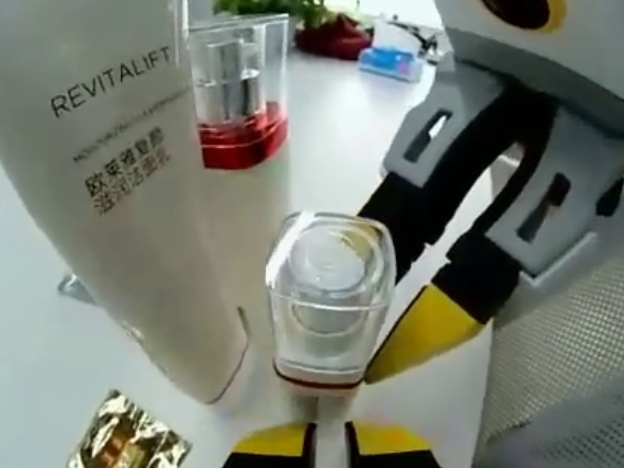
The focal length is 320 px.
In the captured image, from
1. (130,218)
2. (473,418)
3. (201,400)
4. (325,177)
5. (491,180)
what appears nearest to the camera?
(130,218)

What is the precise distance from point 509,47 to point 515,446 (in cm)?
20.4

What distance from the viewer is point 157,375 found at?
0.16m

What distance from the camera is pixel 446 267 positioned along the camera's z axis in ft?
0.31

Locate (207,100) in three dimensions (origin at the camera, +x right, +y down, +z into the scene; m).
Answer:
(-0.033, -0.043, 0.092)

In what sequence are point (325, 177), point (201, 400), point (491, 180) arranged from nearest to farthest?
point (201, 400)
point (325, 177)
point (491, 180)

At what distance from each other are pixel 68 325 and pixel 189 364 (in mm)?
158

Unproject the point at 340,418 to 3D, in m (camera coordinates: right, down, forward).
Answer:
(0.015, 0.097, 0.148)

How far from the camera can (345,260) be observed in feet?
0.24

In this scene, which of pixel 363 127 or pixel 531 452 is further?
pixel 363 127

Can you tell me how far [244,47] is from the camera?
86mm

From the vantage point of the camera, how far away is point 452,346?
8.9 cm

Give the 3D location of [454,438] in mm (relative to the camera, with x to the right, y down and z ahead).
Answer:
(79, 110, 137)

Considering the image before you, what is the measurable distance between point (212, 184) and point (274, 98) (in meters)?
0.04

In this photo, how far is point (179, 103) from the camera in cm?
6.9

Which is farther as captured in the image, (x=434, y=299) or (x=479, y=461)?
(x=479, y=461)

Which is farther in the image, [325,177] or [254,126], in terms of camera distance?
[325,177]

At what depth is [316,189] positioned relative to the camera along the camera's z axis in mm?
301

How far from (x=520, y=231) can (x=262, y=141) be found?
86 millimetres

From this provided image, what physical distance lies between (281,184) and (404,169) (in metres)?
0.05

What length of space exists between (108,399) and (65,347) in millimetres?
59

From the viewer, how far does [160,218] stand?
0.07 meters

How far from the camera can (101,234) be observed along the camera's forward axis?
56 mm
